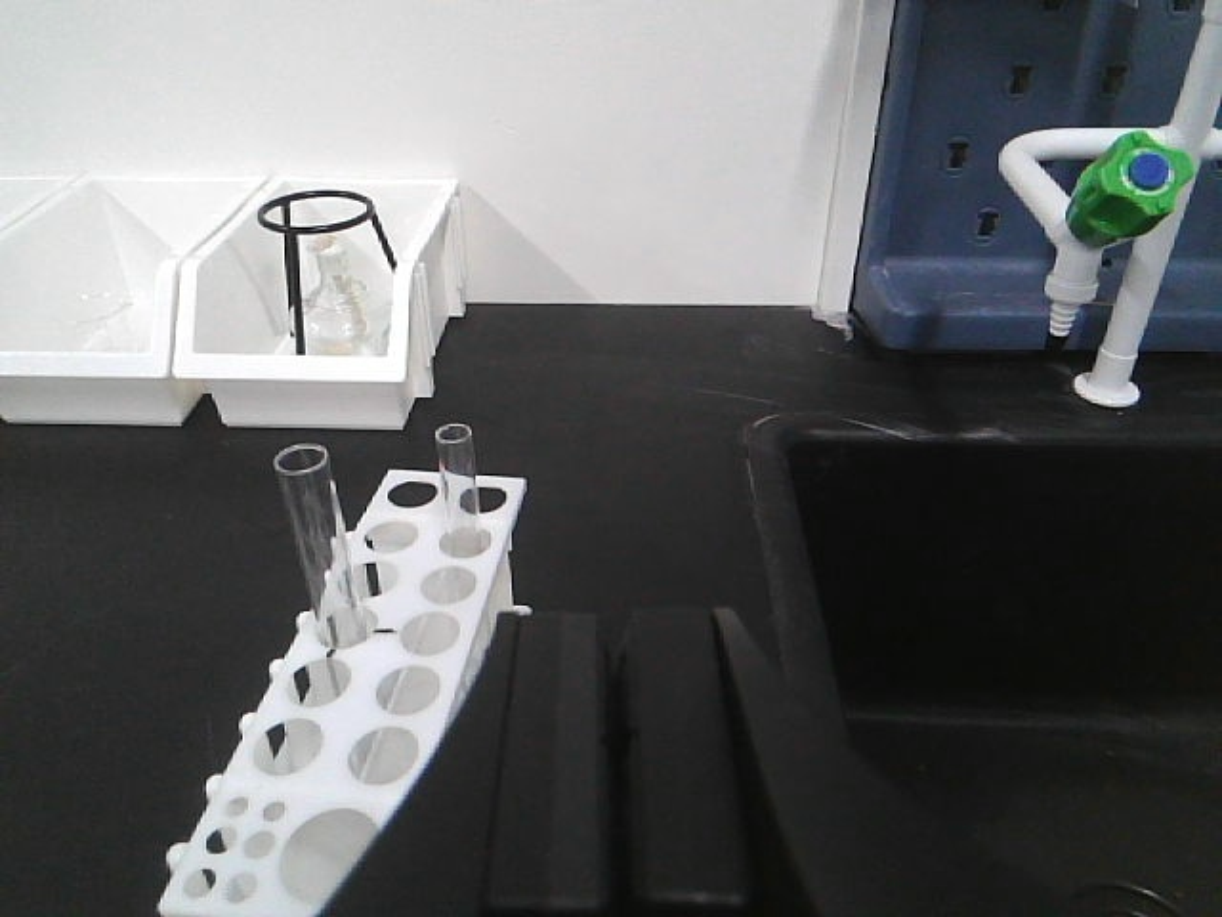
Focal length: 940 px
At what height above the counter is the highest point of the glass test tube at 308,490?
Roughly 176 mm
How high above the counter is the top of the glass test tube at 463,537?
Roughly 147 mm
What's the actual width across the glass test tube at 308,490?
Roughly 17 mm
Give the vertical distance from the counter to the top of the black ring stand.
Roughly 125 mm
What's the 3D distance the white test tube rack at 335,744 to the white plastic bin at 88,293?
Roughly 594 mm
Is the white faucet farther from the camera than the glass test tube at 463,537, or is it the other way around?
The white faucet
